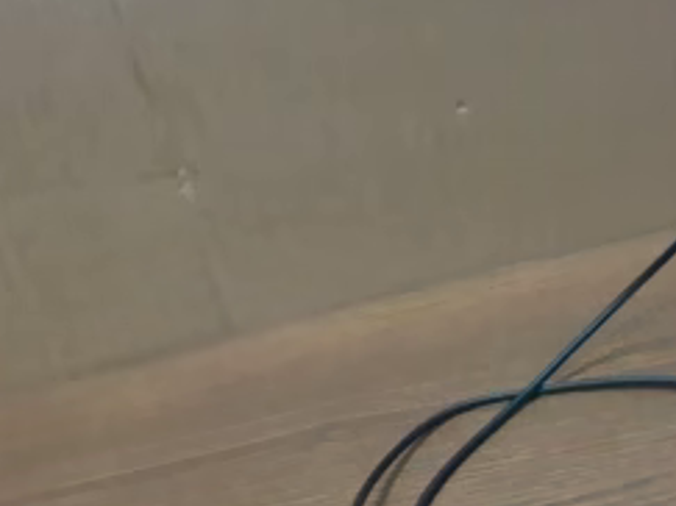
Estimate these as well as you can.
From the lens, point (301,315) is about 0.651 meters away.
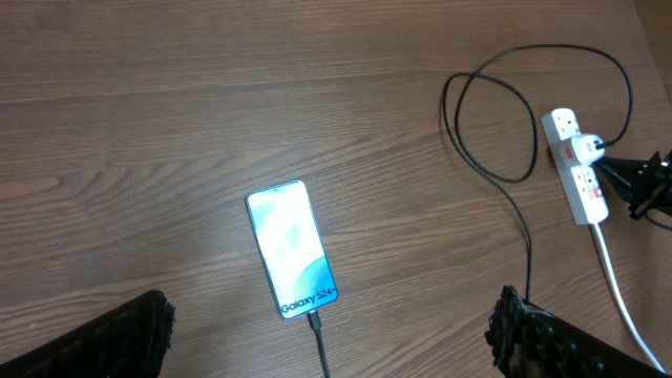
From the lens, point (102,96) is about 0.392 meters away.
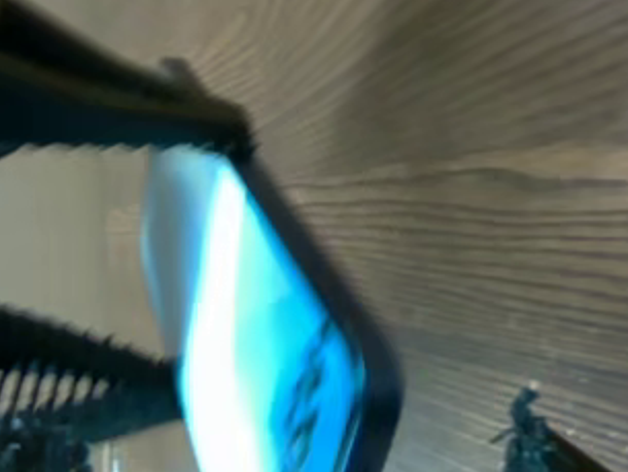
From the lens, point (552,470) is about 0.080 meters away.
